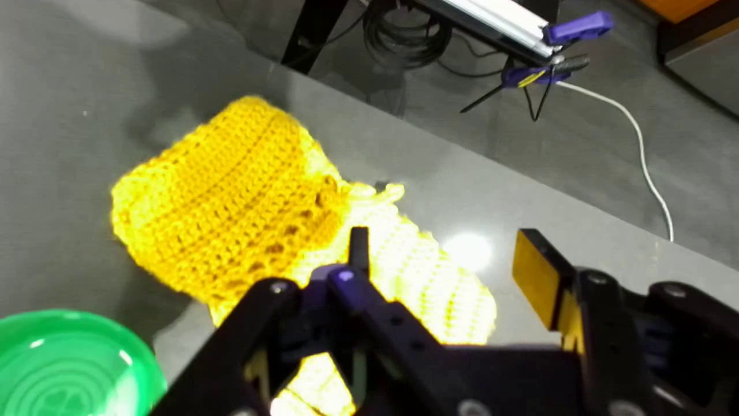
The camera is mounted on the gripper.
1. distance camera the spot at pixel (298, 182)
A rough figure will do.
31 centimetres
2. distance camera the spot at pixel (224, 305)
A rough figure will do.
28 centimetres
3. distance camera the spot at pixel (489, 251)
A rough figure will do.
39 centimetres
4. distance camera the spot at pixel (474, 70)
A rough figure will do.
161 centimetres
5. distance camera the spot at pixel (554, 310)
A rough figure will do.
14 centimetres
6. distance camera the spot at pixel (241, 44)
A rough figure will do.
124 centimetres
